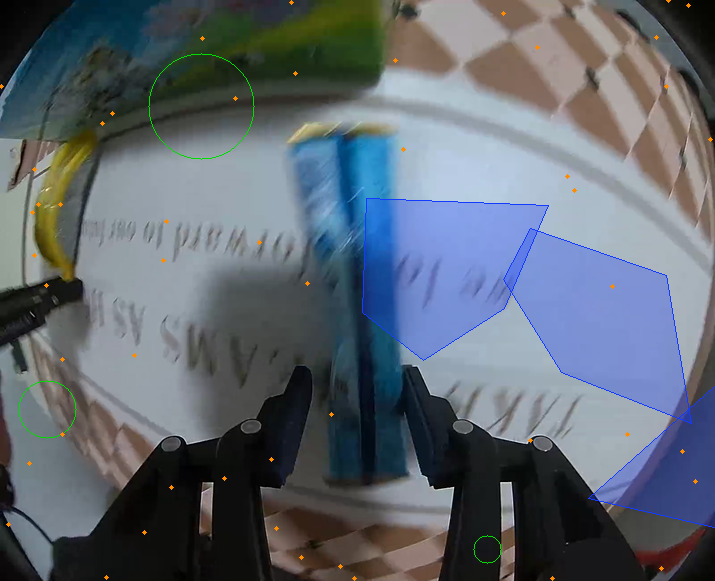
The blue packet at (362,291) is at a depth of 0.105 m.
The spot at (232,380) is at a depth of 0.129 m.
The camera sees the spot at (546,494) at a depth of 0.042 m.
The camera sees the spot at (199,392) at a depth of 0.134 m.
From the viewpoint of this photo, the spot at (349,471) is 0.112 m away.
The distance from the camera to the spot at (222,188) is 0.110 m.
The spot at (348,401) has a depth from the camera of 0.112 m.
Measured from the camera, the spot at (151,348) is 0.134 m away.
